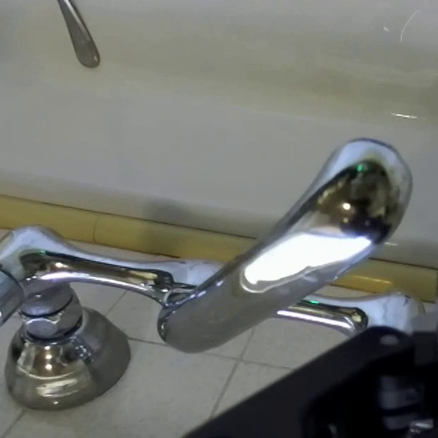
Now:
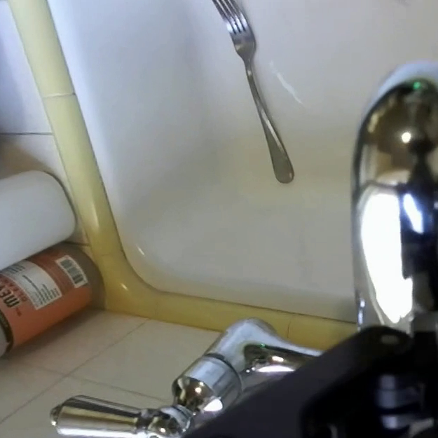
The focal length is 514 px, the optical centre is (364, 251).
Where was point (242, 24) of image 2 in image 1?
out of view
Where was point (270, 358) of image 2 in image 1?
[52, 265]
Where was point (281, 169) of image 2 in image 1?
[84, 51]
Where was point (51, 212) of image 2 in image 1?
out of view
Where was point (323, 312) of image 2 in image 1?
[132, 212]
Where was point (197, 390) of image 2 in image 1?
out of view
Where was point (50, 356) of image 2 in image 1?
out of view
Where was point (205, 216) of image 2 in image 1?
out of view
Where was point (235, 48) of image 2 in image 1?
out of view
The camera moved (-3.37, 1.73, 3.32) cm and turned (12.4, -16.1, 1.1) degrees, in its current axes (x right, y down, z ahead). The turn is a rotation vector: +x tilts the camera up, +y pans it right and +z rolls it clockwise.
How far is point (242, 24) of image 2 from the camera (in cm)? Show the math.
In image 1: out of view, so can't triangulate
Estimated depth: about 53.2 cm
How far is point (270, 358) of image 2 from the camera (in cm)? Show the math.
In image 1: (52, 265)
Lens distortion: small
With the camera's turn undone = (52, 265) rotated by (-12.4, 16.1, -1.1) degrees = (221, 375)
Disparity in x = 221 - 270 = -49 px
Pixels from centre = 221 - 364 = -143 px
Depth = (focal length * move right - pixels from centre * move ahead) / disparity = (514 * (-3.37) - (-143) * 3.32) / (-49) = (-1732.18 - (-474.76)) / (-49) = -1257.42 / (-49) = 25.7 cm
